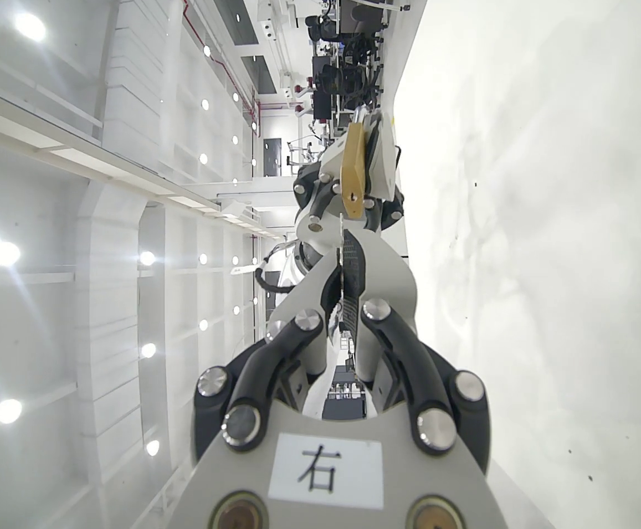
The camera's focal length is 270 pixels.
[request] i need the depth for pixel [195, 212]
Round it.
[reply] 4.97 metres
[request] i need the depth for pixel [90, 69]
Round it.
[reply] 3.09 metres
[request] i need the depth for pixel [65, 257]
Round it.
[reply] 3.02 metres
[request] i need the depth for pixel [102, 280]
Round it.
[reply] 3.34 metres
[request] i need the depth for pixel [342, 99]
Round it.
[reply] 4.59 metres
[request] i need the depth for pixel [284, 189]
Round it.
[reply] 5.47 metres
